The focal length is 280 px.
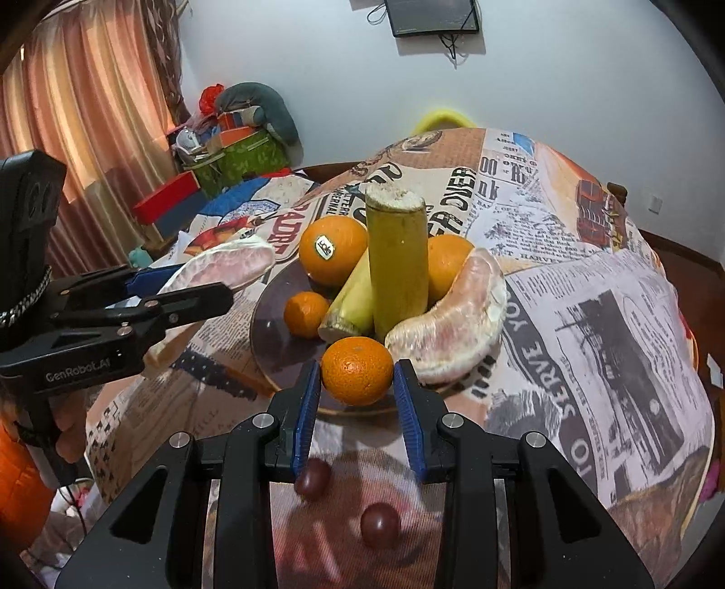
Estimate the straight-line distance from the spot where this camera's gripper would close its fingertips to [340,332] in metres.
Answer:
0.062

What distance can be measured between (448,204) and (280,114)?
4.824 feet

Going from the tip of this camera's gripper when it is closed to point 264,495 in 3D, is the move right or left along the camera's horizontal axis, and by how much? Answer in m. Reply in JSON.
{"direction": "left", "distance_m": 0.023}

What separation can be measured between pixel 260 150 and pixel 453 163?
4.548 ft

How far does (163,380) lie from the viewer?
208 mm

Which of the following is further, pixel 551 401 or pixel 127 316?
pixel 551 401

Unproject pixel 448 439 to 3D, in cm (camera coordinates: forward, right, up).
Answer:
(7.1, 2.7, -4.0)

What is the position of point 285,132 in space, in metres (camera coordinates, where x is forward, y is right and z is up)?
(1.401, -0.404, 0.993)

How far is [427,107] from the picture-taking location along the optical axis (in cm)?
110.7

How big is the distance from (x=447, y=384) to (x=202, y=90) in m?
2.355

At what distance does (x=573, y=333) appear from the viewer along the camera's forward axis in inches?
6.67

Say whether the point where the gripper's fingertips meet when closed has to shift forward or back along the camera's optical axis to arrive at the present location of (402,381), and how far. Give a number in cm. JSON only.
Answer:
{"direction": "back", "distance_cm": 2.7}

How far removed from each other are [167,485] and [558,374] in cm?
21.3

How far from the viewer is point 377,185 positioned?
0.150m

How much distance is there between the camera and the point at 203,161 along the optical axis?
132.7 centimetres

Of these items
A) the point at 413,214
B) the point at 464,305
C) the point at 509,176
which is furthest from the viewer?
the point at 509,176

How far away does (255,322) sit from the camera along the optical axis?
22.6 cm

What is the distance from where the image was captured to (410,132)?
4.097ft

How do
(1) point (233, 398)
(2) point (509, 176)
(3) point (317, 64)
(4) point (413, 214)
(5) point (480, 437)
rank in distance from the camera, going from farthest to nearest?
(3) point (317, 64)
(2) point (509, 176)
(1) point (233, 398)
(4) point (413, 214)
(5) point (480, 437)

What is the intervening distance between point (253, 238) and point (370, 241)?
0.074 m

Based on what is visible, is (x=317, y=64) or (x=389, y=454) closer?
(x=389, y=454)

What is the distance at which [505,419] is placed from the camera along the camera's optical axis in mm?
141

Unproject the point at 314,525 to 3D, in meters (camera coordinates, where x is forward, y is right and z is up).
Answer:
(0.117, -0.022, -0.124)

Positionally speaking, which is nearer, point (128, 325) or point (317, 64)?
point (128, 325)

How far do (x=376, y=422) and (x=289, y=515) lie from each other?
0.261 ft

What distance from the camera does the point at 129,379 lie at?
217mm

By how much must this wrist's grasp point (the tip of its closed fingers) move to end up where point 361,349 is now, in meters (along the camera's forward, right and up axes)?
(-0.009, 0.002, 0.016)
